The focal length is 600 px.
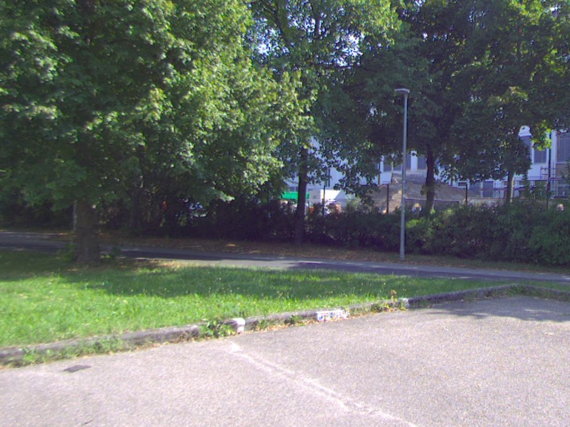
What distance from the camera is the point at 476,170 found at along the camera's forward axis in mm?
15762

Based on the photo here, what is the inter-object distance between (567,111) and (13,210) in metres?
27.8

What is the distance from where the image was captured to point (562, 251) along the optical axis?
14039mm

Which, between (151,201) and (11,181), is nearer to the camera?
(11,181)

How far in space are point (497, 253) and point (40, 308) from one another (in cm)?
1167

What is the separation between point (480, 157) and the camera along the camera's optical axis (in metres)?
15.8

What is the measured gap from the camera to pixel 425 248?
58.6 ft

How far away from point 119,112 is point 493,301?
7131 mm

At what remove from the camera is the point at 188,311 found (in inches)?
300

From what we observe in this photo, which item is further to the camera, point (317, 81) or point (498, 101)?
point (317, 81)

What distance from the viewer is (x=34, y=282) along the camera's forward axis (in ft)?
34.7

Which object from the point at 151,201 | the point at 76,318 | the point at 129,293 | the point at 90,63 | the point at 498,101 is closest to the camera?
the point at 76,318

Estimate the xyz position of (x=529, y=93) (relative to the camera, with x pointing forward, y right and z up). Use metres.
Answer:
(15.22, 6.49, 3.10)

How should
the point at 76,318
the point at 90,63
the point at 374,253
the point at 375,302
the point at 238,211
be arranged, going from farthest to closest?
the point at 238,211 → the point at 374,253 → the point at 90,63 → the point at 375,302 → the point at 76,318

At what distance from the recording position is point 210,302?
825cm

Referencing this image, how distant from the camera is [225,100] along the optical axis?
13.0m

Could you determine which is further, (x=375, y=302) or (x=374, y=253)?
(x=374, y=253)

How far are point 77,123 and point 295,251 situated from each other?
763cm

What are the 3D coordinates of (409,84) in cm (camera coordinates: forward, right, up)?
(1758, 373, 369)

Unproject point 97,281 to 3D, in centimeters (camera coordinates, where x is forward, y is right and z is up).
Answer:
(1071, -304, -109)

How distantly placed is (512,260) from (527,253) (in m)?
0.44

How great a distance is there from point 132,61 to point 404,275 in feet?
20.6

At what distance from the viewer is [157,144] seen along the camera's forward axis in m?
11.4
